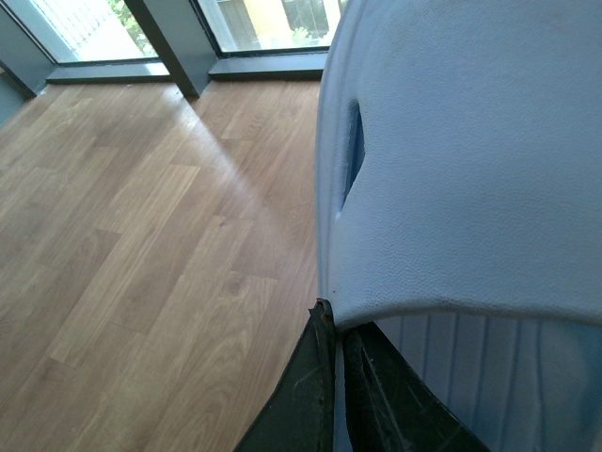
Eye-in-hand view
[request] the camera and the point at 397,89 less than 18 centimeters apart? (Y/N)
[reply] Y
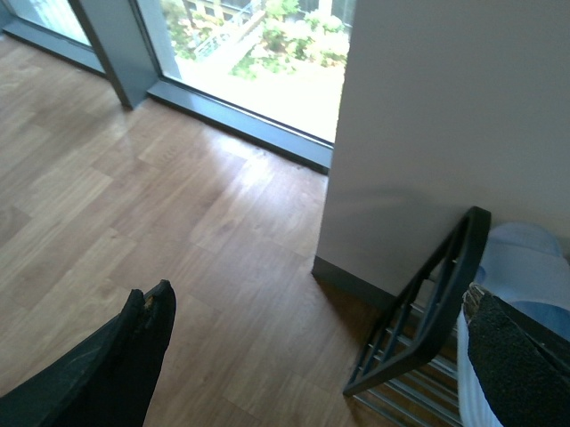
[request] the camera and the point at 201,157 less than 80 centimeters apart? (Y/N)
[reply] N
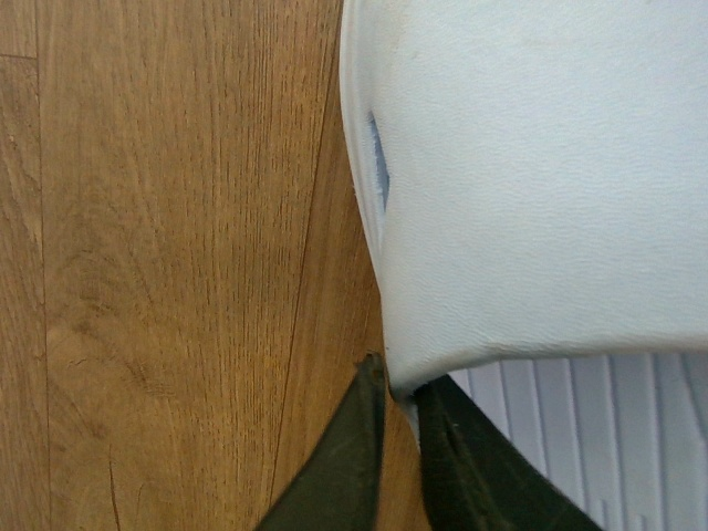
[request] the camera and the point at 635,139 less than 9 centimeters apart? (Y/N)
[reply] Y
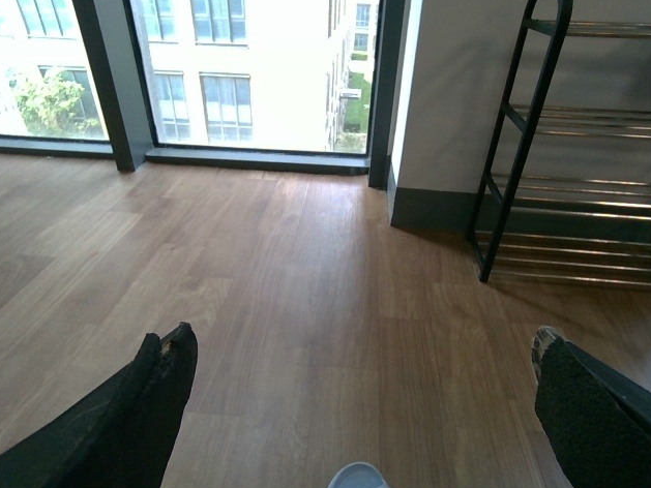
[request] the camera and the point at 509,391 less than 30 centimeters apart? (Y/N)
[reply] N
